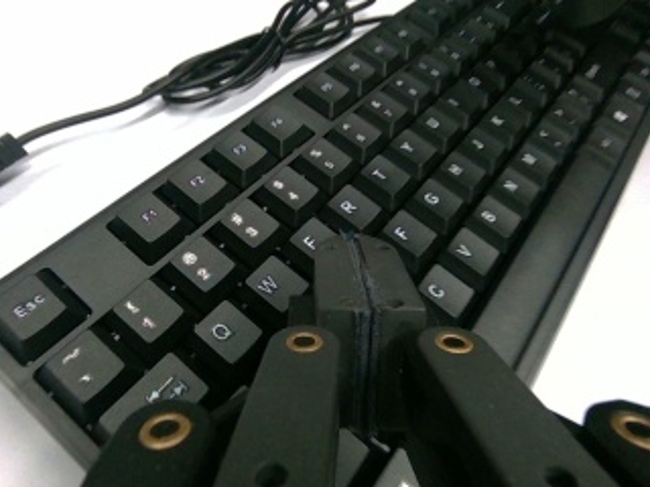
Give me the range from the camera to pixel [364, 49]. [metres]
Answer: 0.190 m
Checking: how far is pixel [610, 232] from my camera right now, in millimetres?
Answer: 187 mm
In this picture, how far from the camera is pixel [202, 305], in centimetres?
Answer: 12.0 cm
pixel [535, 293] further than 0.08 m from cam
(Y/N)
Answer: Y
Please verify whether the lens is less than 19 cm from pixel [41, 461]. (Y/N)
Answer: Y
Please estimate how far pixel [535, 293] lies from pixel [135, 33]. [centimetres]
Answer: 20.5 cm
